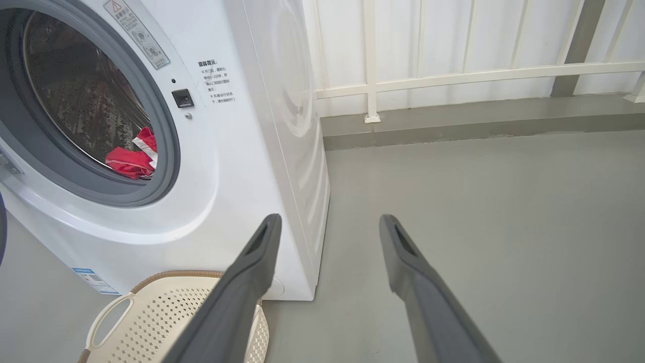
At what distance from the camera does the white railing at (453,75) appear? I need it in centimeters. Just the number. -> 104
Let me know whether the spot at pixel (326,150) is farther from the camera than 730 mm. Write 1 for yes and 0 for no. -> 1
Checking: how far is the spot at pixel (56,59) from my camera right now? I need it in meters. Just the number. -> 0.47
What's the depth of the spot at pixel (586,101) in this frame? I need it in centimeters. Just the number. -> 102
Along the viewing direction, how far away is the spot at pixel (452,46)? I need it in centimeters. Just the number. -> 102
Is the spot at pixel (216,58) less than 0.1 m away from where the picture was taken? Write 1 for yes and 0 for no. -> 0
